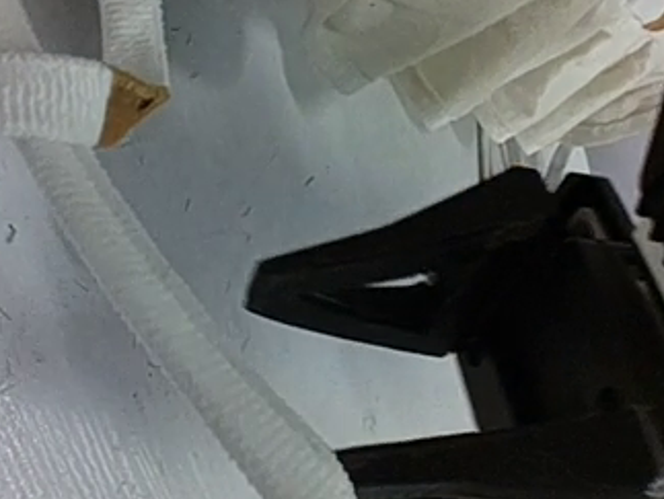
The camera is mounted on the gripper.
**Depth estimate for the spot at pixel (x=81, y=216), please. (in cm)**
8.6

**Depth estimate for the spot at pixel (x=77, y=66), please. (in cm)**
8.7

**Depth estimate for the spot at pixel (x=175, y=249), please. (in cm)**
23.3

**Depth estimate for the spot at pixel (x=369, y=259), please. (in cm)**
17.2

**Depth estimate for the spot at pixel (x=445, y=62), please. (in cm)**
25.8

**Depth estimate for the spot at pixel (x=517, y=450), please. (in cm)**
13.9

